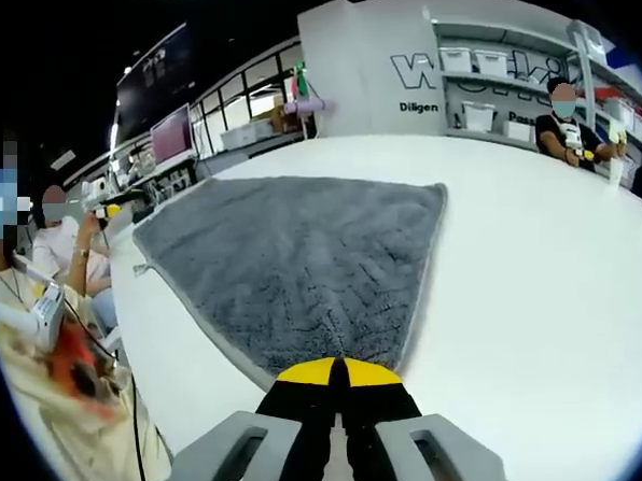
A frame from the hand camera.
The camera sees the spot at pixel x=518, y=282 at a depth of 13.0 cm.
Along the optical axis, the spot at pixel x=358, y=101 lies beyond the spot at pixel x=526, y=262 by 228.9 cm.
Straight-line distance, the spot at pixel x=358, y=101 to the spot at pixel x=461, y=282: 290.9 cm.
The camera sees the spot at pixel x=461, y=282 at a depth of 14.8 cm.
The distance separating the spot at pixel x=518, y=282 and the spot at pixel x=444, y=324 is roughly 8.4 cm.
In this image, the depth of the spot at pixel x=472, y=349 is roughly 10.1 cm.
The Euclidean distance from the spot at pixel x=472, y=349 to the spot at pixel x=480, y=97 measures 277.5 cm.
